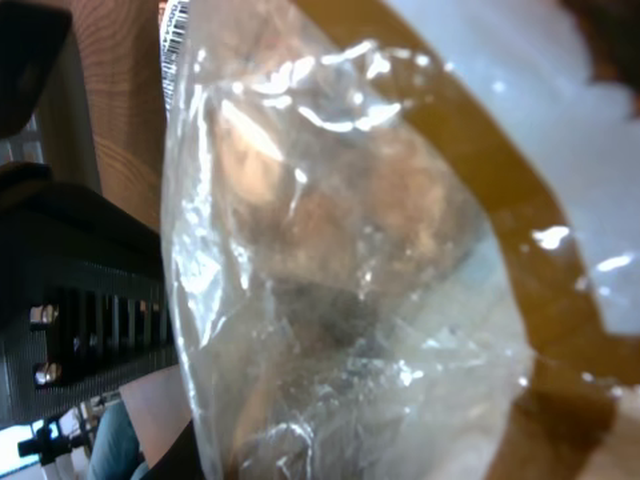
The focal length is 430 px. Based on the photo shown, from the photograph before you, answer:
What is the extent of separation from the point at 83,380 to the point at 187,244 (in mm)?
66

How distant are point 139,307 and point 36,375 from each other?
36 millimetres

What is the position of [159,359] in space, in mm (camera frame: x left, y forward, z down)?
(52, 139, 39)

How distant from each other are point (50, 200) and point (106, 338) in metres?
0.048

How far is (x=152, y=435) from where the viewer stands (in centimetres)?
43.5

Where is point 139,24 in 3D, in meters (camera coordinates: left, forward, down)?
(0.092, 0.218, -0.110)

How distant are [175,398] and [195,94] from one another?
0.871 ft

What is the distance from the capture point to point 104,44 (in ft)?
0.967

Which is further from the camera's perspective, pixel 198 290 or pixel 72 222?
pixel 72 222

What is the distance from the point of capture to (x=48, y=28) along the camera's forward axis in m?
0.120

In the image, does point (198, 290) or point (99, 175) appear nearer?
point (198, 290)

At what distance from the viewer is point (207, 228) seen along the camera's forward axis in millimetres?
102

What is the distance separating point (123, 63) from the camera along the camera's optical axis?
0.259 m

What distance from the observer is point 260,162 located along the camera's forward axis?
98mm

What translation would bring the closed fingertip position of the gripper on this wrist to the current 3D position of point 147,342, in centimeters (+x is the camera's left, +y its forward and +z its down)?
(5.4, 4.3, -0.2)

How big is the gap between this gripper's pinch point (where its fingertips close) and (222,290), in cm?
3.2

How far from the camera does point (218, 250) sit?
3.98 inches

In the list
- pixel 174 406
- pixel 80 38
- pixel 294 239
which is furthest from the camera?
pixel 80 38

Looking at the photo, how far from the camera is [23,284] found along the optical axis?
116 millimetres

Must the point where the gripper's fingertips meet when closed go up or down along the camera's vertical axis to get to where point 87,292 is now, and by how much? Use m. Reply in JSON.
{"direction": "up", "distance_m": 0.019}

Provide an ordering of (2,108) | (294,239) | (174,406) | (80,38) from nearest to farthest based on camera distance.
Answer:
(294,239), (2,108), (174,406), (80,38)

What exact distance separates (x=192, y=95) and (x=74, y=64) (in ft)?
1.232

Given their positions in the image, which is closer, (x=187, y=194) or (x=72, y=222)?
(x=187, y=194)

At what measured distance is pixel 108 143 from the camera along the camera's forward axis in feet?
1.114

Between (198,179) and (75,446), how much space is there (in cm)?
282.6

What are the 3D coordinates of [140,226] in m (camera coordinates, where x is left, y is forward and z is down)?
(0.063, 0.152, -0.005)
